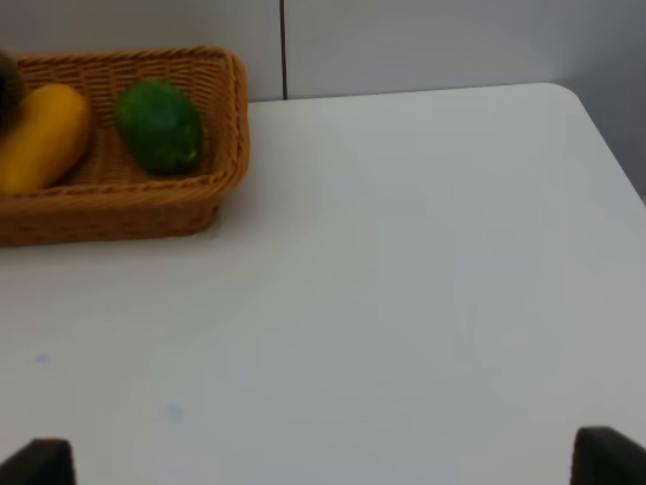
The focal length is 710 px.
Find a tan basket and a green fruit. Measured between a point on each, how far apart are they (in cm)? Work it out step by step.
Tan basket: at (108, 200), depth ≈ 48.9 cm
Green fruit: at (157, 121), depth ≈ 55.9 cm
Gap across the image ≈ 7.3 cm
Depth gap = 55.9 - 48.9 = 7.0 cm
Total distance = sqrt(gap across the image^2 + depth gap^2) = sqrt(7.3^2 + 7.0^2) = 10.1 cm
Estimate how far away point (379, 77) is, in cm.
67.8
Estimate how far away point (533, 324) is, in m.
0.480
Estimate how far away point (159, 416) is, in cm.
43.5
